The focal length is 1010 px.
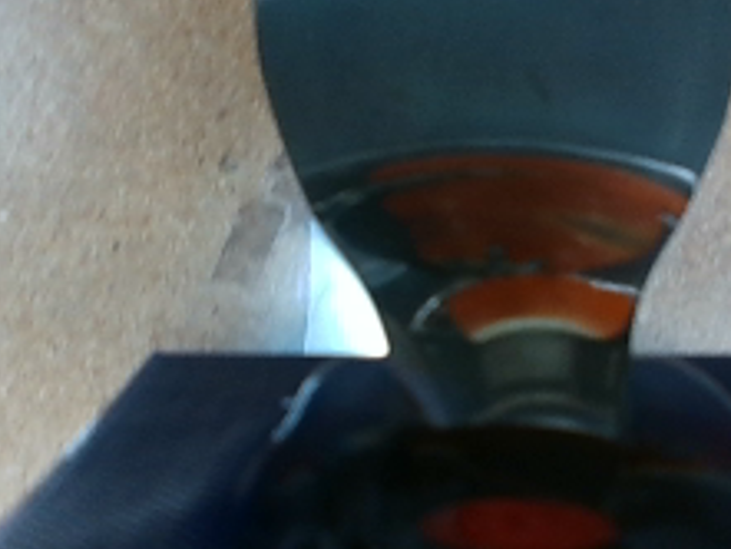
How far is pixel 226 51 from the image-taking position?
0.802ft

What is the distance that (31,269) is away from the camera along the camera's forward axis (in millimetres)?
250

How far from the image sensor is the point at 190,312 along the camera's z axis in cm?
25.7

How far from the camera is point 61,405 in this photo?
258 mm

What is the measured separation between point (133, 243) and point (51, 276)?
0.02 m

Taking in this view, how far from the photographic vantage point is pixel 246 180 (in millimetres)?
252

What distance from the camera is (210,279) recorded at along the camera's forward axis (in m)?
0.26

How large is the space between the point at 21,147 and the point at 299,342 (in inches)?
3.25

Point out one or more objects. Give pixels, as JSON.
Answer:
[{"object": "metal spatula", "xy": [501, 47]}]

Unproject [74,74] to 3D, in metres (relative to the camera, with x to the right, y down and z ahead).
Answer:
(-0.069, -0.047, 0.241)

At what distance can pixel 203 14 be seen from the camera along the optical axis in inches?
9.52

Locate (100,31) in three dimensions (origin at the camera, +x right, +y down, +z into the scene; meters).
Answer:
(-0.062, -0.057, 0.240)

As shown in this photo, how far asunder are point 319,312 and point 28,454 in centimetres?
8.1

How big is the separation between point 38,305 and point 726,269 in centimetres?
18.0

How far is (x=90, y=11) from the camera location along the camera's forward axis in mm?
239
